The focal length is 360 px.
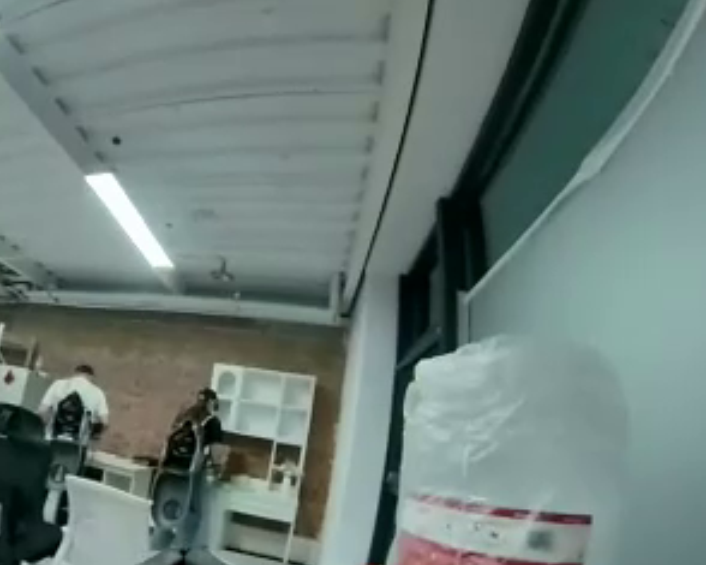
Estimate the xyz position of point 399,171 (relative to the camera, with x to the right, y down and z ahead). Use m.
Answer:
(0.267, -0.596, 2.111)

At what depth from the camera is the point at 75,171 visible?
6.925ft

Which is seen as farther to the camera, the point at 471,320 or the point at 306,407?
the point at 306,407

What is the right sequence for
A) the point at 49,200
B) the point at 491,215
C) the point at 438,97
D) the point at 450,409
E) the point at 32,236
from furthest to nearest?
the point at 32,236, the point at 49,200, the point at 491,215, the point at 438,97, the point at 450,409

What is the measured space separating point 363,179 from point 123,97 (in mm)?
1515

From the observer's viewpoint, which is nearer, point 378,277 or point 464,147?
point 464,147

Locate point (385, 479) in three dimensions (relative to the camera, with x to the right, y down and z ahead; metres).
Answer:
(0.299, 1.316, 2.370)

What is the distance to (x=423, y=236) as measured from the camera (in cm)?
255.9

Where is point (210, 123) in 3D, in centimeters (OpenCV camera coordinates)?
(-74.5, -94.6, 197.2)

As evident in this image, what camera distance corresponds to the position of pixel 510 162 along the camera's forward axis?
69.82 inches

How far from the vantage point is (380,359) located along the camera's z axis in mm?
2737

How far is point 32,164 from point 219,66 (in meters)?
1.649

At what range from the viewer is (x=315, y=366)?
3758 millimetres

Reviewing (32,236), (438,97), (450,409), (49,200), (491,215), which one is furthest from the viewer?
(32,236)

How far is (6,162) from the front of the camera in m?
1.868

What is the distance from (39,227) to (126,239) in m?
0.933

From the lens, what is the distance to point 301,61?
169.0 cm

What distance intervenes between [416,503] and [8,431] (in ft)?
5.731

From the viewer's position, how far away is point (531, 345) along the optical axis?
0.366 meters

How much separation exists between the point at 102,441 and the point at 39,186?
2763 millimetres

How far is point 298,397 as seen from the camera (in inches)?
133.52

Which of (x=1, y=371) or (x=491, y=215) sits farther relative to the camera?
(x=1, y=371)

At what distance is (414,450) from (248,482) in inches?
124.79
